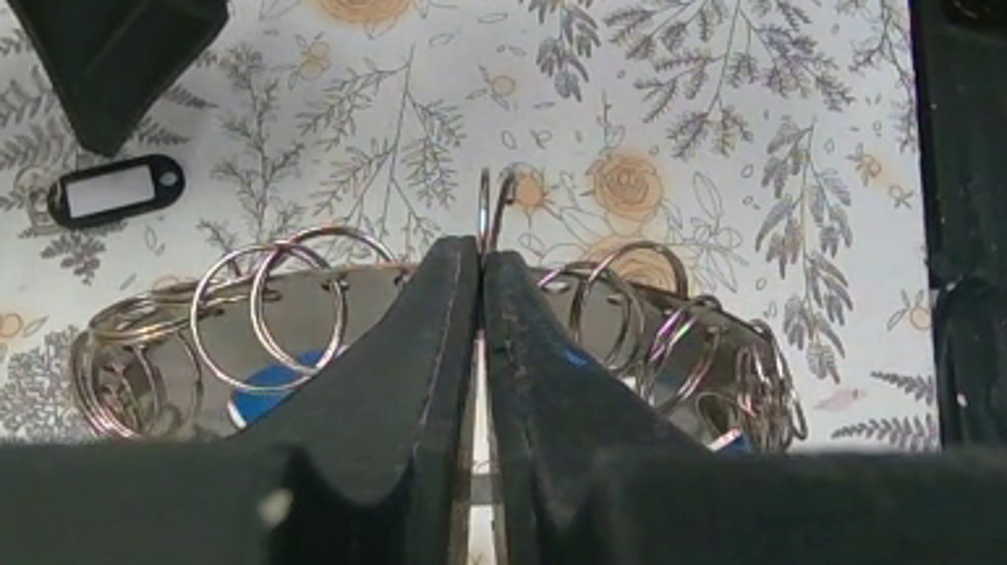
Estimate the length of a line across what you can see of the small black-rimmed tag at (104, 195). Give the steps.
Real size ≈ 4.8 cm
Edges: (51, 209), (183, 176)
Apparent size = √((183 - 51)² + (209 - 176)²) = 136 px
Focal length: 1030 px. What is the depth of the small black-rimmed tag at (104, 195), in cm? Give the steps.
Depth = focal length · real size / apparent size = 1030 · 4.8 / 136 = 36.4 cm
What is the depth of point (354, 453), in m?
0.075
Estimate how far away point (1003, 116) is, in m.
0.420
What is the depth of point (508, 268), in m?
0.134
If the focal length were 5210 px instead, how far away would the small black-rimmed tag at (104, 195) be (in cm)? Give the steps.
Depth = focal length · real size / apparent size = 5210 · 4.8 / 136 = 183.9 cm
